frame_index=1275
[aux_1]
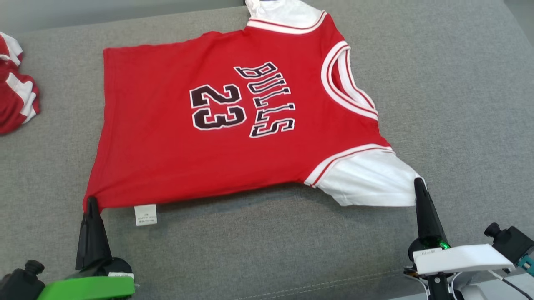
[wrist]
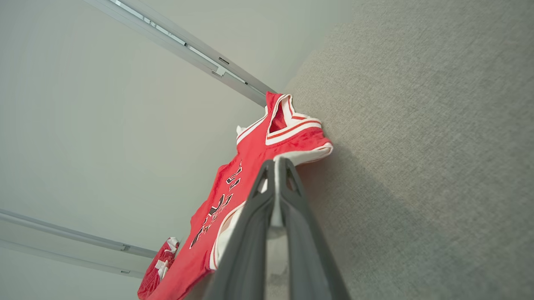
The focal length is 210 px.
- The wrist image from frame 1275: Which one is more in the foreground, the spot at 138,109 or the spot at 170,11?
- The spot at 170,11.
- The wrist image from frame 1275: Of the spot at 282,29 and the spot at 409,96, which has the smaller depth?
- The spot at 409,96.
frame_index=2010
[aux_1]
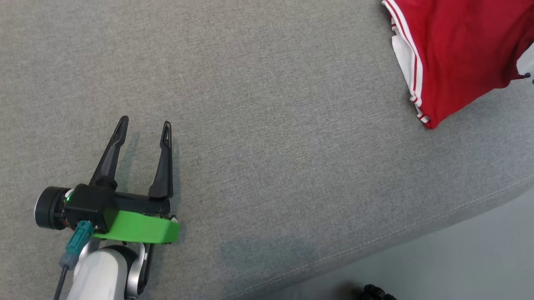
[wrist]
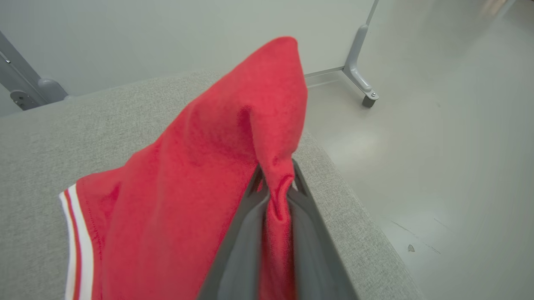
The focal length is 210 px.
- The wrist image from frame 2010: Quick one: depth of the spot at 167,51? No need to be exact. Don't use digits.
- Fifty-seven centimetres.
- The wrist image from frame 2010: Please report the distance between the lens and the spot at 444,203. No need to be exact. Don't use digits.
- Fifty-four centimetres.
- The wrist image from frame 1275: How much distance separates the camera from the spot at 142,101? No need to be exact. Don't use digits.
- Seventy-two centimetres.
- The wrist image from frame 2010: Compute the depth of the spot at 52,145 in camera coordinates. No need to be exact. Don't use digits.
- Twenty-three centimetres.
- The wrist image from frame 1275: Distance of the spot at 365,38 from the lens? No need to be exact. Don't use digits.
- Twenty-six centimetres.
